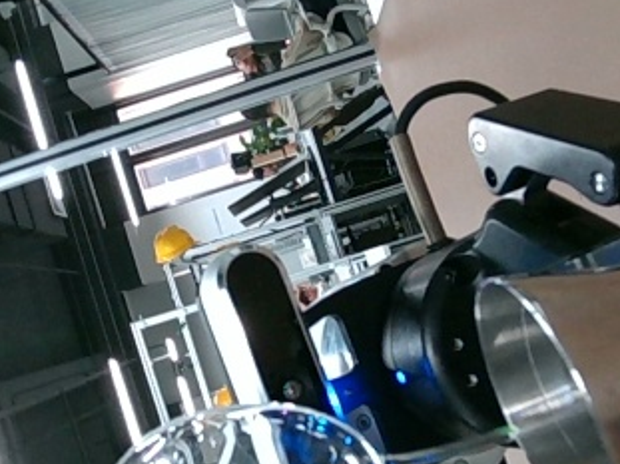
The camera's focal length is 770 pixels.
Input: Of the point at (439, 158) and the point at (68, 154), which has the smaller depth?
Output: the point at (439, 158)
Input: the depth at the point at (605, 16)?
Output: 560 mm
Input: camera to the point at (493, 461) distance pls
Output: 270 mm
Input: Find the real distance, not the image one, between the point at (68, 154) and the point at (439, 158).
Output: 673 mm
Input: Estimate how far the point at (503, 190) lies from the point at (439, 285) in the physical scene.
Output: 45 mm
